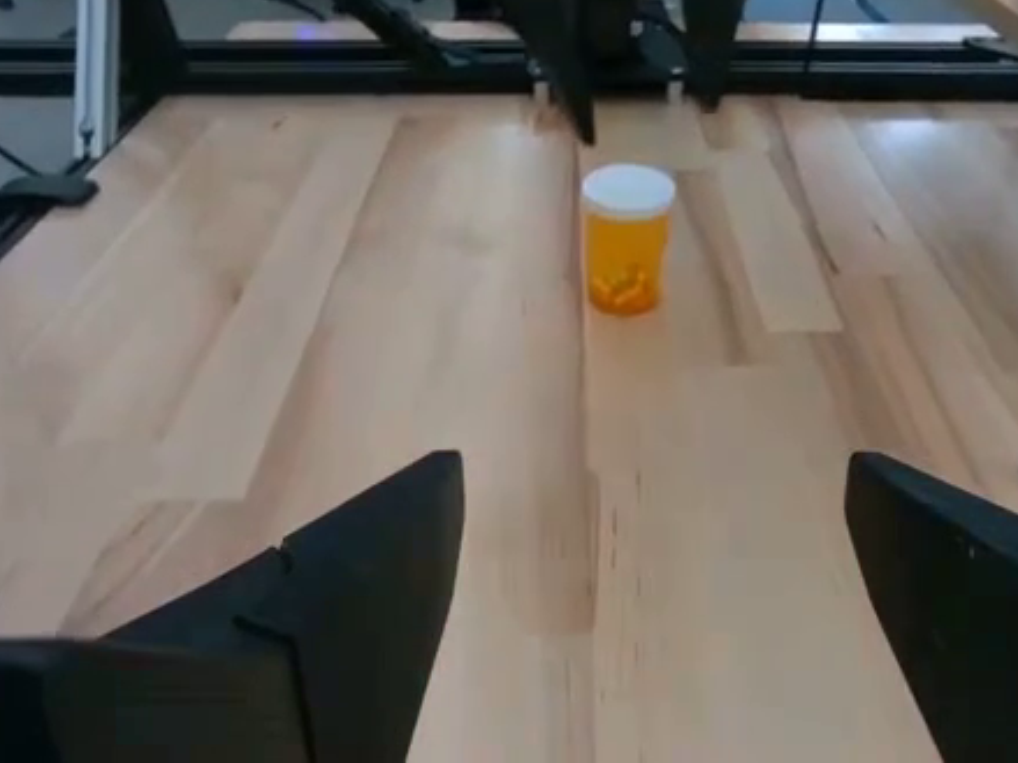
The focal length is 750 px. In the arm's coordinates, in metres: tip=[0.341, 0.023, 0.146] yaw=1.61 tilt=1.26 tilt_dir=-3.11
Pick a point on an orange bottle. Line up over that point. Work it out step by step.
Orange bottle: at (629, 240)
Where the gripper would land: below the picture
Gap right in the picture ≈ 0.008 m
Gap up in the picture ≈ 0.241 m
Picture right, in the arm's axes = (cos(yaw), sin(yaw)) = (cos(1.61), sin(1.61)) = (-0.039, 0.999)
Picture up, in the arm's axes = (-sin(yaw), cos(yaw)) = (-0.999, -0.039)
Move = gap right × picture right + gap up × picture up = 0.008 × (-0.039, 0.999) + 0.241 × (-0.999, -0.039) = (-0.241, -0.001) m
New position = tip + move = (0.341, 0.023) + (-0.241, -0.001) = (0.100, 0.022) m
Length of the move = √((-0.241)² + (-0.001)²) = 0.241 m
Lined up already (within 0.02 m)? 0.241 ≥ 0.02, so no
